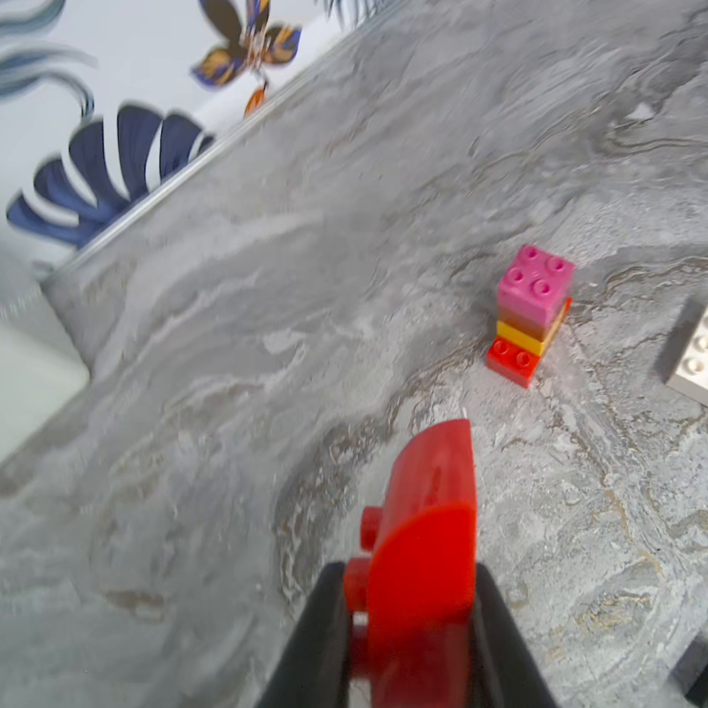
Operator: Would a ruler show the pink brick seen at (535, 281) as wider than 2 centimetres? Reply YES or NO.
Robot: YES
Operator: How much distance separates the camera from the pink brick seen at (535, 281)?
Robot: From where the picture was taken, the pink brick seen at (535, 281) is about 23.7 centimetres away.
